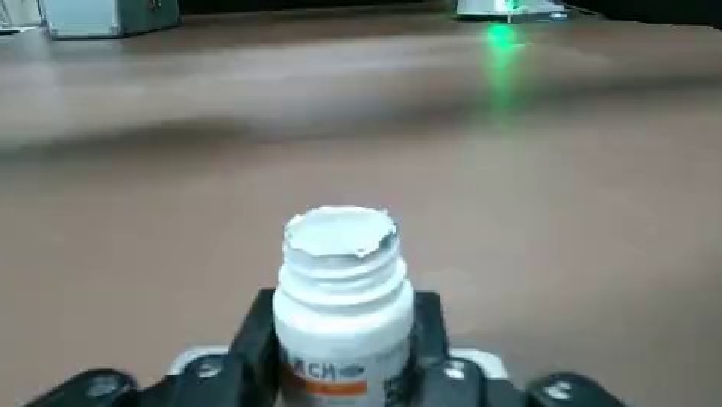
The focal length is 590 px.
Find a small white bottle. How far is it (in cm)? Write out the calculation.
Pixel: (343, 295)
Opposite edges: (279, 340), (408, 340)
Span in pixels = 408 − 279 = 129 px
Real span ≈ 2.8 cm
Distance = focal length × real span ÷ span in pixels = 590 × 2.8 ÷ 129 = 12.8 cm
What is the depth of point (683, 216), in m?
0.265
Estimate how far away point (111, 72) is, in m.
0.735
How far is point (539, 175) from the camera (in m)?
0.324
